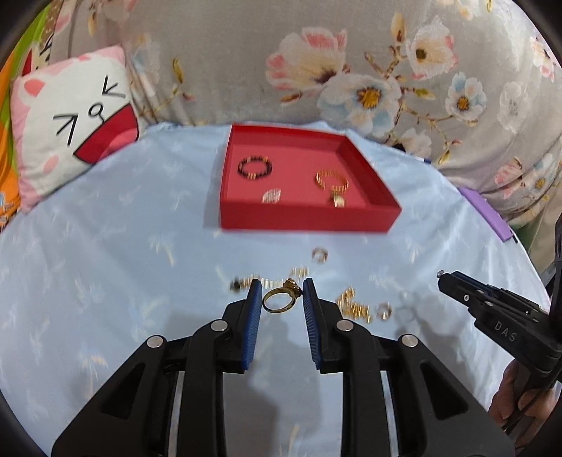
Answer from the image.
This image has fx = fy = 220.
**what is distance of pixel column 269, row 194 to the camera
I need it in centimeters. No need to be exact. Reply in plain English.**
Pixel column 269, row 194 lies at roughly 30 cm from the camera.

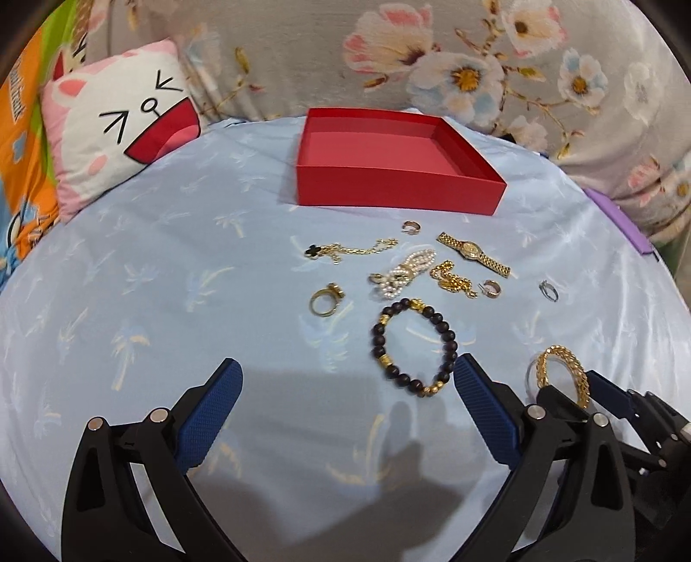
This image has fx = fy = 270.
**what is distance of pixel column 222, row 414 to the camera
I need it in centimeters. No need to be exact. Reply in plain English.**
Pixel column 222, row 414 lies at roughly 9 cm from the camera.

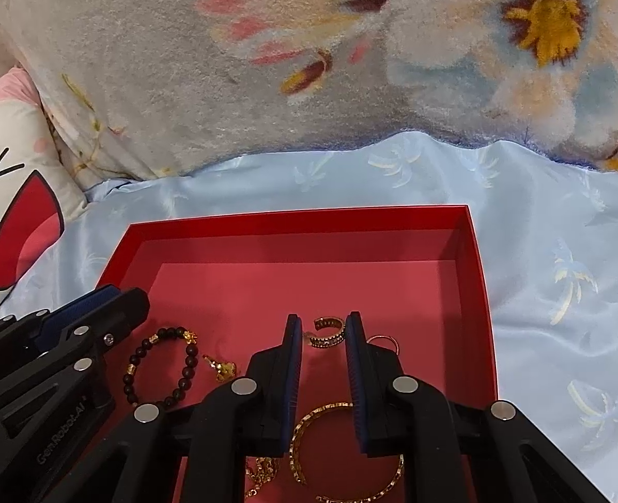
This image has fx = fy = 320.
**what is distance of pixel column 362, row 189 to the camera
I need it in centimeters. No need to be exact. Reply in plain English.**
Pixel column 362, row 189 lies at roughly 25 cm from the camera.

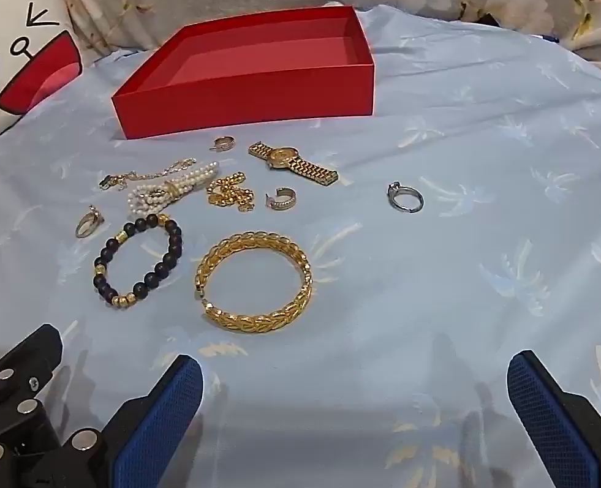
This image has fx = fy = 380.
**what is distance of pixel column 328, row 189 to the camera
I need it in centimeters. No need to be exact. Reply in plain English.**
Pixel column 328, row 189 lies at roughly 24 cm from the camera.

